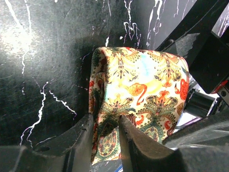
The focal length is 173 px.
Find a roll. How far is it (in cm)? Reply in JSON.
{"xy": [133, 96], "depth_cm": 12.6}
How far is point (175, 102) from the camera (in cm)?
14.1
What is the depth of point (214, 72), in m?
0.171
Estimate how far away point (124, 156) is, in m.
0.096
